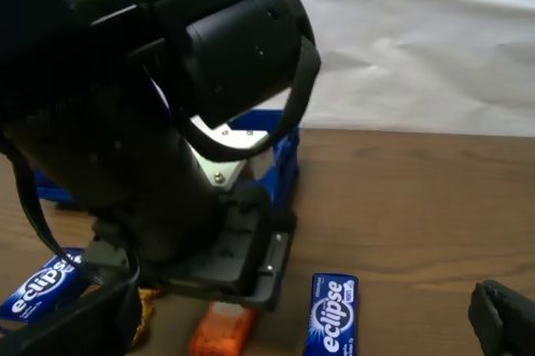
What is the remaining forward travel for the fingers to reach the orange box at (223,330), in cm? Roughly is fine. 10 centimetres
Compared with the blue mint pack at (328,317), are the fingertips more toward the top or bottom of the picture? top
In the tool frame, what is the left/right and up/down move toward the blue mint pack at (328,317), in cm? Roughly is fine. right by 1 centimetre; down by 14 centimetres
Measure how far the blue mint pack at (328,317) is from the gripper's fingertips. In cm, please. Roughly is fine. 18 centimetres
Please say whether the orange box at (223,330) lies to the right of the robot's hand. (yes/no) no
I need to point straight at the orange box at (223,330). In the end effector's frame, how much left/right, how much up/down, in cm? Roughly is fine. left by 7 centimetres / down by 16 centimetres
